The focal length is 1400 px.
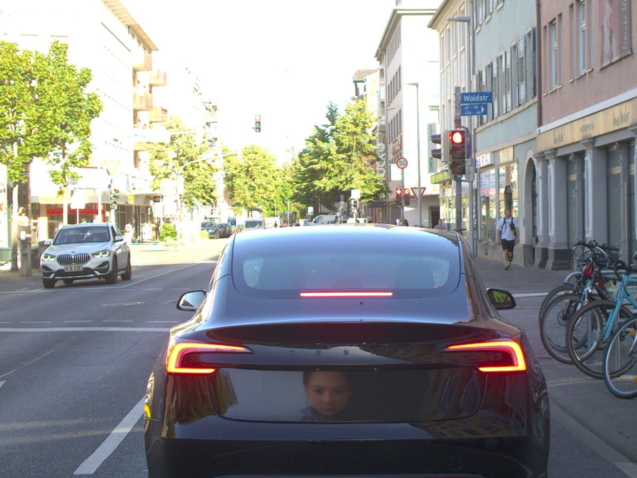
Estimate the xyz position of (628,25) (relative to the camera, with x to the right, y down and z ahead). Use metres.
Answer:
(6.58, -4.51, 29.48)

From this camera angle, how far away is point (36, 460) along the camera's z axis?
8.79 m

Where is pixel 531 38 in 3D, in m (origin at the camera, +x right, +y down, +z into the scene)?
(6.51, -6.08, 42.63)

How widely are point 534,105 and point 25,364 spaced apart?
3012cm

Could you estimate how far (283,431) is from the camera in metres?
5.76

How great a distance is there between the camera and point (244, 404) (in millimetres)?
5688

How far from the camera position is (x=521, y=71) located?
45205 millimetres

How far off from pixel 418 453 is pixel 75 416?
557 centimetres

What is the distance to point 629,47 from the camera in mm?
29450

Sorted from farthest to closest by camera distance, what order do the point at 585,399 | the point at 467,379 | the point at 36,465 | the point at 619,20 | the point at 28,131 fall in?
the point at 28,131 > the point at 619,20 > the point at 585,399 > the point at 36,465 > the point at 467,379

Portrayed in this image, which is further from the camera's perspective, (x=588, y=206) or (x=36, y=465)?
(x=588, y=206)

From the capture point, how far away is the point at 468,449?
566 centimetres

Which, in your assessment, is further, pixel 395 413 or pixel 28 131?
pixel 28 131

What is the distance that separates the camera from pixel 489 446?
223 inches

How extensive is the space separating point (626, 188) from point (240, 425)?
2758 centimetres

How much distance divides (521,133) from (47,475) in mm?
38674

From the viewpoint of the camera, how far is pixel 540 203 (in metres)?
42.9

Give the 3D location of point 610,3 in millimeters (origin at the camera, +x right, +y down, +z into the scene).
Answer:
(6612, -5300, 31442)

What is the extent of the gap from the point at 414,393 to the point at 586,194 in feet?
106

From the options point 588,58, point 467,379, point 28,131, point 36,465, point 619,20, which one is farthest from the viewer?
point 28,131

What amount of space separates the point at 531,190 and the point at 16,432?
35.1 meters

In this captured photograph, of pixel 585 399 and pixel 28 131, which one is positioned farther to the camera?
pixel 28 131

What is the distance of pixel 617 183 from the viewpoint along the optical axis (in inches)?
1266
